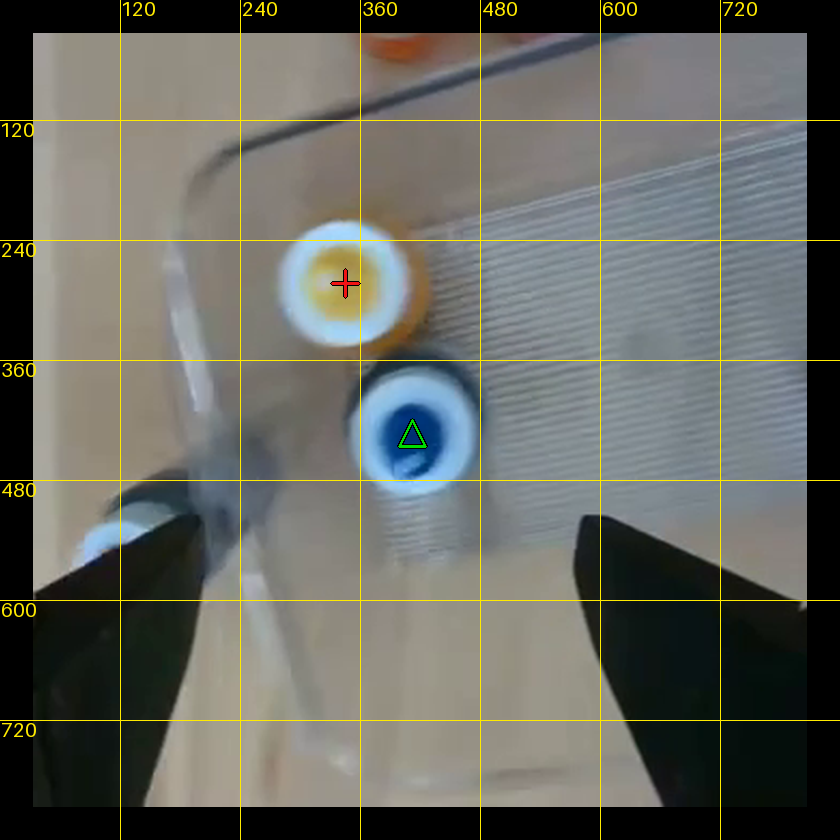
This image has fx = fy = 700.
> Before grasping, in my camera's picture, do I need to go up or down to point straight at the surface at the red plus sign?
up
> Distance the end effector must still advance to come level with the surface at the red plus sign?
5.5 cm
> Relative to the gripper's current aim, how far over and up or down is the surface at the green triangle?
right by 0.8 cm; up by 0.0 cm
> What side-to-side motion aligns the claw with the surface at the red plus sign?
left by 0.7 cm
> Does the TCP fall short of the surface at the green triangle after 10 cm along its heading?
nope
